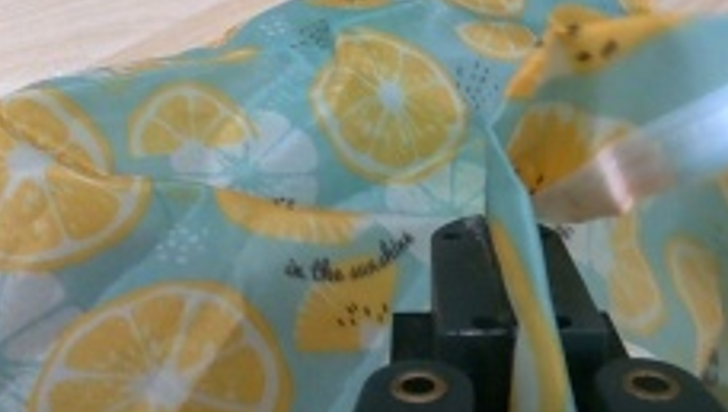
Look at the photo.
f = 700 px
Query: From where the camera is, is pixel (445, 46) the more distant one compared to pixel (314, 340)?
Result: yes
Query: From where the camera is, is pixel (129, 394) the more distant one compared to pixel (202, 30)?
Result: no
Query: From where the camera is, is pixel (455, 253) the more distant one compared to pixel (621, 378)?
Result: yes
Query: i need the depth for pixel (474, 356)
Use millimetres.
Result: 79 mm
